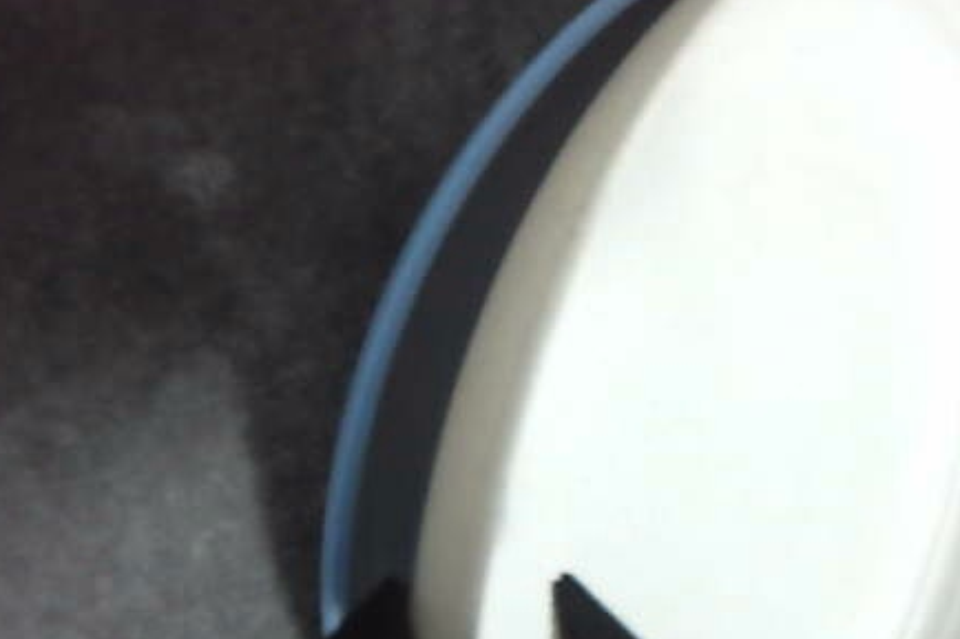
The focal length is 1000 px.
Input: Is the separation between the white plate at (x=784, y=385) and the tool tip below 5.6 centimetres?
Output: no
